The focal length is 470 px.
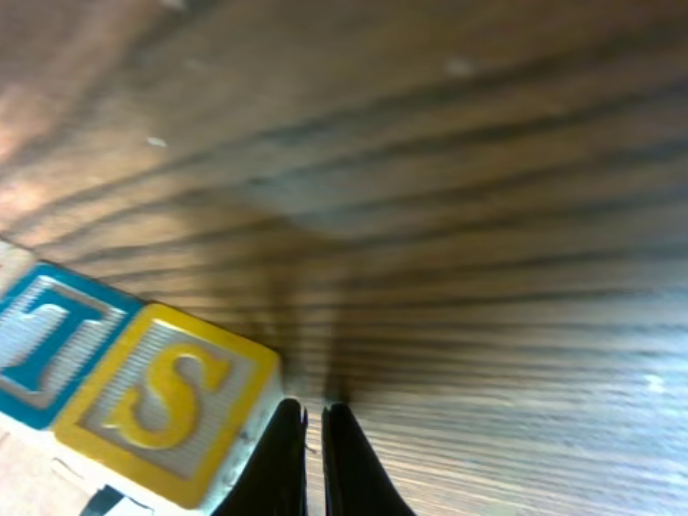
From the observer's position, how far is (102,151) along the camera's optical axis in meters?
0.06

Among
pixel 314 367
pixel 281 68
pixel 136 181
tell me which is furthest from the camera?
pixel 314 367

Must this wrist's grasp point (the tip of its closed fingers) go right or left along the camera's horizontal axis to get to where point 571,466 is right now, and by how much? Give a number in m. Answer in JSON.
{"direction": "right", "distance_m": 0.040}

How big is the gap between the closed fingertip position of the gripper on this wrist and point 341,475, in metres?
0.03

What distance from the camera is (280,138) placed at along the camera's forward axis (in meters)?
0.05

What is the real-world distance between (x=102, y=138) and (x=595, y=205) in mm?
59

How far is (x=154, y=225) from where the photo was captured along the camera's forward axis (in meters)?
0.07

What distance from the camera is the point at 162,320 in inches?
3.52

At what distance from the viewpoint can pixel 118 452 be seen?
7.5cm

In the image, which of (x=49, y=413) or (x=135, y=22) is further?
(x=49, y=413)

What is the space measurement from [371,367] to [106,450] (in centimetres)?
4.6

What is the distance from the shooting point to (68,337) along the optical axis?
0.287 ft

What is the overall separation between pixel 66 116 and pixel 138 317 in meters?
0.04

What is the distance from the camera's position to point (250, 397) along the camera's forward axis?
0.267 ft

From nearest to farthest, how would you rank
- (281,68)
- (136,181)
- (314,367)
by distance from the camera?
(281,68) < (136,181) < (314,367)

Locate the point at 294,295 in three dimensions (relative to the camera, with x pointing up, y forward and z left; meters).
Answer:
(-0.006, 0.071, 0.008)

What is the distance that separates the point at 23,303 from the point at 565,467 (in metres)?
0.11

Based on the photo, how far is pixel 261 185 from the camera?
56 millimetres

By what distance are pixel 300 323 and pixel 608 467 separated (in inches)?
2.06

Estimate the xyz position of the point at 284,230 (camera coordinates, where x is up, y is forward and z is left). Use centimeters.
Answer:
(0.4, 6.0, 0.8)

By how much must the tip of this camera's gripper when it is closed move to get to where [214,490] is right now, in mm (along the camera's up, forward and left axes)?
(-3, -20, 17)

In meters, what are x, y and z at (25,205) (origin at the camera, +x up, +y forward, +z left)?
(0.010, 0.085, 0.060)

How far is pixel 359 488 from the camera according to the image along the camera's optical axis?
61 millimetres

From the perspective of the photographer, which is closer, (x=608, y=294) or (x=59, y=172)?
(x=608, y=294)

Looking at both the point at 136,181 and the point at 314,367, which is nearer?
the point at 136,181
